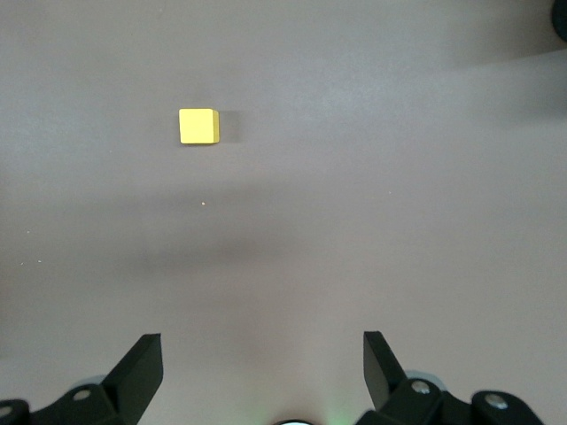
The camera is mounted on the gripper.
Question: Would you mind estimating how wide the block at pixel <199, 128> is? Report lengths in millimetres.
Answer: 56

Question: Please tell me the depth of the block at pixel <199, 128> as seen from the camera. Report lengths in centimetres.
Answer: 49.1

